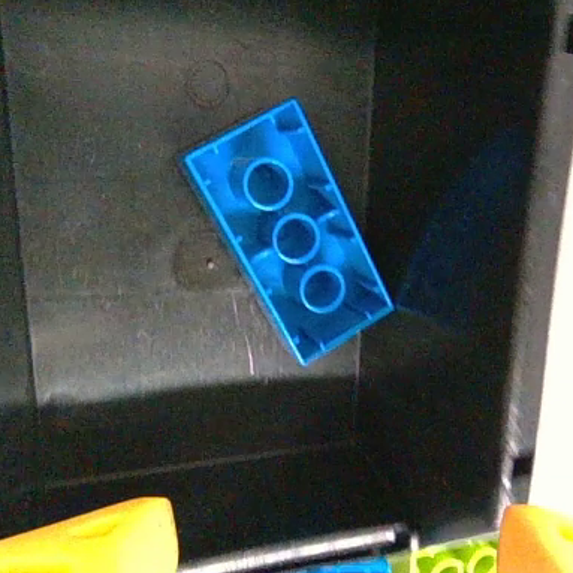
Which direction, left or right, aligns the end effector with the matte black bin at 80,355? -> For the matte black bin at 80,355, it's left.
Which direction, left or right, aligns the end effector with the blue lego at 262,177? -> For the blue lego at 262,177, it's left.
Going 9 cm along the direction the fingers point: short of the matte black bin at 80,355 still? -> No
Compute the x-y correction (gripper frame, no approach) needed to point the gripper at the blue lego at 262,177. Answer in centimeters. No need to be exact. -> It's 2 cm to the left and 4 cm up in the gripper's frame.
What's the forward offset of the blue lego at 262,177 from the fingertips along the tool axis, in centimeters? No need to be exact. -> Something like 9 cm.
